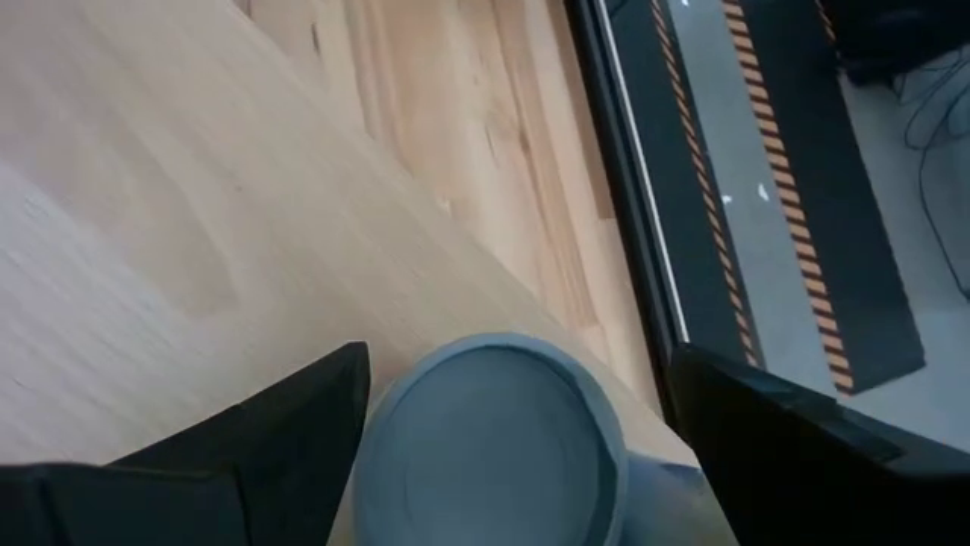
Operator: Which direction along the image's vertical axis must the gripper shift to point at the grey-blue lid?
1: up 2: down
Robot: 2
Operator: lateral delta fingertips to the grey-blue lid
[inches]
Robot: left 0.3 inches
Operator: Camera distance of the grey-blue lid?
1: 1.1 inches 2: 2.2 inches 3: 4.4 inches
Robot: 3
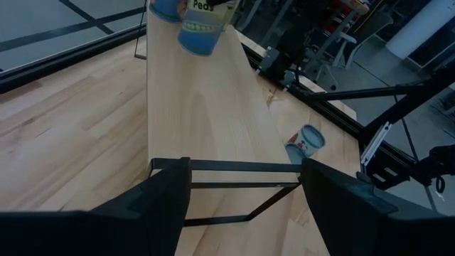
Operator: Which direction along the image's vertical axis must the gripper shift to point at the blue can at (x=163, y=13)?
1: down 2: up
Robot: 2
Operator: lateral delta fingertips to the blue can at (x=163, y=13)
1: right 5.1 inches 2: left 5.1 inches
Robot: 2
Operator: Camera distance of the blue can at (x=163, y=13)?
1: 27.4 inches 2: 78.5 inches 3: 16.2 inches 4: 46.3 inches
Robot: 3
